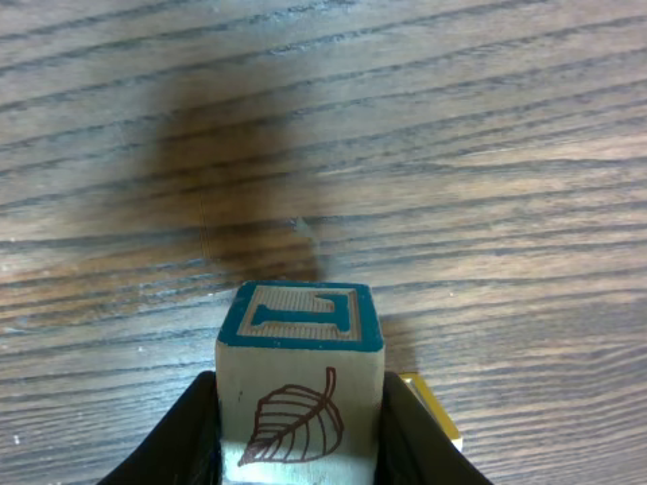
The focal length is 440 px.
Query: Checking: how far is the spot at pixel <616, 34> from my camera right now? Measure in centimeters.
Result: 12.1 cm.
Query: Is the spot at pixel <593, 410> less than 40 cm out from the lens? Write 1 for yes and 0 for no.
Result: 1
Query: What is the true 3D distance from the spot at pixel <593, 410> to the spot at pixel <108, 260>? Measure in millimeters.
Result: 174 mm.
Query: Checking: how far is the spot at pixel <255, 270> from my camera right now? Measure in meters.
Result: 0.122 m.
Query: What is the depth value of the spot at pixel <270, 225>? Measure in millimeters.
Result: 119 mm.
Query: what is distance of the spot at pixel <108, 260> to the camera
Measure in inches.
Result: 4.4 in.
